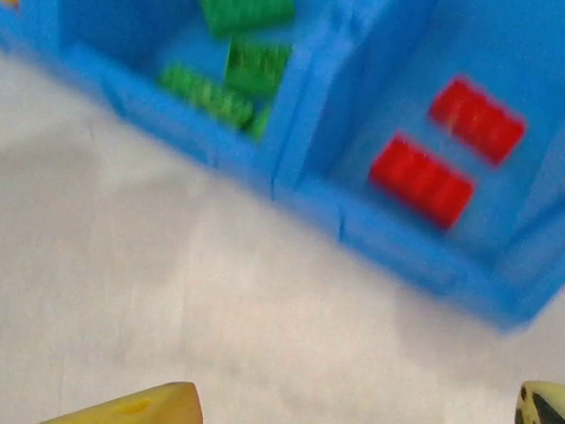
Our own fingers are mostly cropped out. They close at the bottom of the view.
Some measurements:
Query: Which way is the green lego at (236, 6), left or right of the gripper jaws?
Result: left
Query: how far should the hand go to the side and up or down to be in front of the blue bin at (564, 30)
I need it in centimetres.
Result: 15.2 centimetres right; 5.5 centimetres up
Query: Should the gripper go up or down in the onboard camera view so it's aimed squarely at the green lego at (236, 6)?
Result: up
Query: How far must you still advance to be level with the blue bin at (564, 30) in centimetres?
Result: 30.0 centimetres
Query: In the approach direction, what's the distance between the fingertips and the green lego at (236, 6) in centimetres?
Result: 30.2 centimetres
